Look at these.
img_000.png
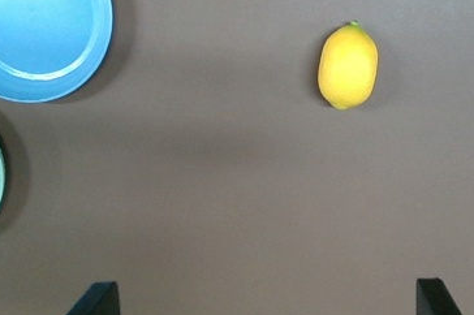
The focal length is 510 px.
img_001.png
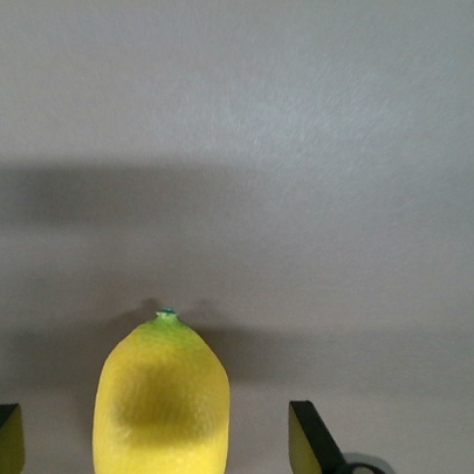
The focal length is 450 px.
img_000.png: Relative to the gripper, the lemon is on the right.
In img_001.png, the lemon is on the left.
